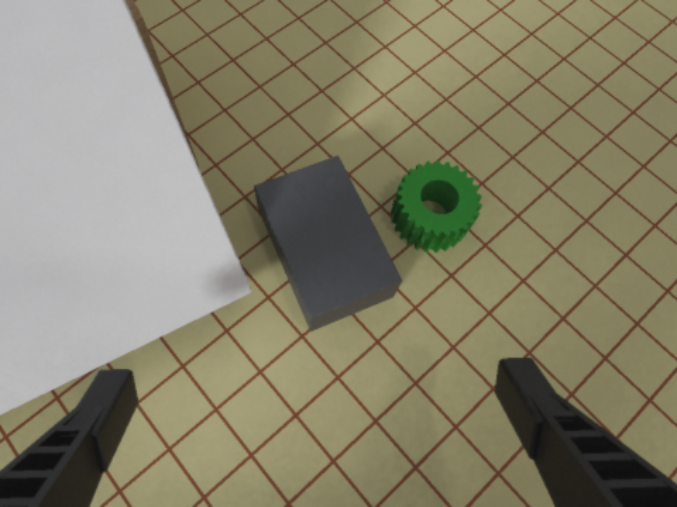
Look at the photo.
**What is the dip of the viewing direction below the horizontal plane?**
roughly 68 deg

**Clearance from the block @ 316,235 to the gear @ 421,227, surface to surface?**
roughly 0.5 inches

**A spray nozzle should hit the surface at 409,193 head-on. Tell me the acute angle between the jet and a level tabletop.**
roughly 89 deg

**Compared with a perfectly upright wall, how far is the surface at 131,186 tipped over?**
roughly 28 deg

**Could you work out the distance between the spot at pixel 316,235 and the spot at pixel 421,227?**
roughly 1.5 inches

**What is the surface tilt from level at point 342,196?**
roughly 0 deg

